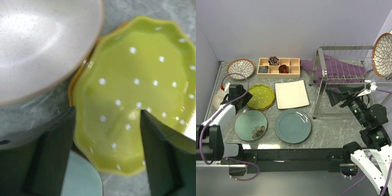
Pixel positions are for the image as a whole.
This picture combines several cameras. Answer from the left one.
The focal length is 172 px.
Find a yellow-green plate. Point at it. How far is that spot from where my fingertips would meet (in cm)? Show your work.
Where the fingertips would meet: pixel (107, 112), depth ≈ 14.9 cm
Yellow-green plate: pixel (141, 82), depth ≈ 21.3 cm
Ahead = object depth − fingertip depth = 21.3 − 14.9 = 6.4 cm
Right of the fingertips ≈ 3.9 cm
Down from the fingertips ≈ -3.0 cm
Straight-line distance = √(ahead² + right² + down²) = √(6.4² + 3.9² + (-3.0)²) = 8.1 cm
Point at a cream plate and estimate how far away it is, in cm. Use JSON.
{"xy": [27, 38], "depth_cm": 15.6}
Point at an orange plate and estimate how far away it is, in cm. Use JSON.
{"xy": [71, 91], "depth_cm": 17.3}
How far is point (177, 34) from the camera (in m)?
0.210
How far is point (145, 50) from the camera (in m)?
0.205
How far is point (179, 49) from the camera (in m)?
0.230
